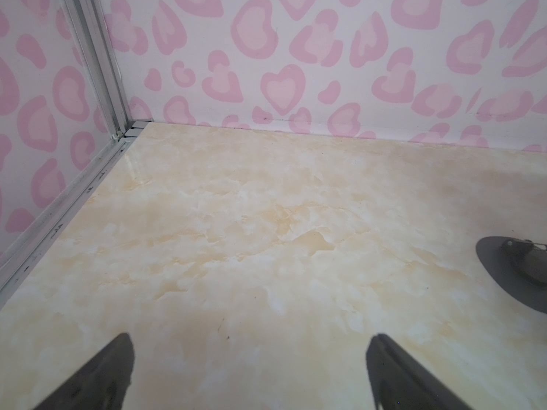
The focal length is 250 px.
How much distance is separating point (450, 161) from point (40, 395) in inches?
20.64

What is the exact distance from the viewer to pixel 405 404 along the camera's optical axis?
3.13 inches

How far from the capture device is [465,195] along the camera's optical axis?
0.35m

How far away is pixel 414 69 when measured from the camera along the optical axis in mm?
404

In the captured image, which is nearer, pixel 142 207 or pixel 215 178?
pixel 142 207

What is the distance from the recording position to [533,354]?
0.21 metres

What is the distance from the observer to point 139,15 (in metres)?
0.35

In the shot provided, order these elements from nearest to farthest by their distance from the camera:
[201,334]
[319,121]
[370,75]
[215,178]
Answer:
[201,334]
[215,178]
[370,75]
[319,121]

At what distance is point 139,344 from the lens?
0.18 m

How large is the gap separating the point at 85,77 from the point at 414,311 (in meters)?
0.52

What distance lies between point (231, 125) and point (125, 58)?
19.7 cm

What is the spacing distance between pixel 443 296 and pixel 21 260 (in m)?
0.44

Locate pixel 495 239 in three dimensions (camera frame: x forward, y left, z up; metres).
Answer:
(0.295, -0.239, -0.035)

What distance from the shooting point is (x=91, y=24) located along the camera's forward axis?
13.20 inches

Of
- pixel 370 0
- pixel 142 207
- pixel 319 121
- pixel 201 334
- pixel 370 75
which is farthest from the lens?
pixel 319 121

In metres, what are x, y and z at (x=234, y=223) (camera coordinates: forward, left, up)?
(0.273, 0.046, -0.019)

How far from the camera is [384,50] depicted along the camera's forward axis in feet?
1.27

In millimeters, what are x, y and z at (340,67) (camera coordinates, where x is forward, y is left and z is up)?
(400, -103, 201)

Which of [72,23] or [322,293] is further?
[72,23]

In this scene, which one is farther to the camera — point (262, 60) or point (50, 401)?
point (262, 60)

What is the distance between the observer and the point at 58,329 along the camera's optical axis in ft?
0.58

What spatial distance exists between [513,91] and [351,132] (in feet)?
0.79

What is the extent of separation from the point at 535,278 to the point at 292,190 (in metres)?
0.24
